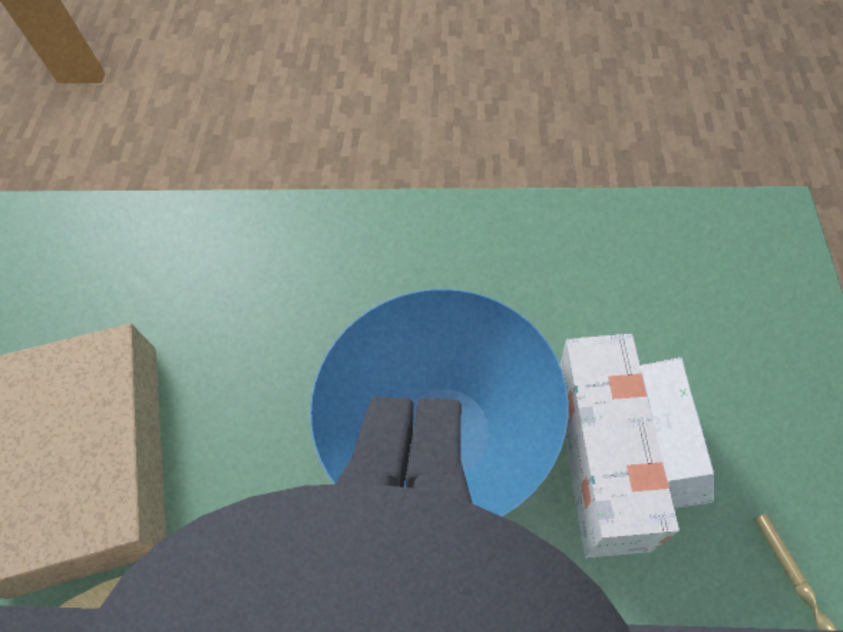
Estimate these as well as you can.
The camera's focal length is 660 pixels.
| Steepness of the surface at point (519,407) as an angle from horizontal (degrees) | 49 |
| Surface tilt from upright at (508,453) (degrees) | 43 |
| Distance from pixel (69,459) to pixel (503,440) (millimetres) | 264 |
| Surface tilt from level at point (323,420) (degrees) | 63 |
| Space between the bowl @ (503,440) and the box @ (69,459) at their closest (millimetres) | 110 |
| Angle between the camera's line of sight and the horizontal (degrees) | 61 |
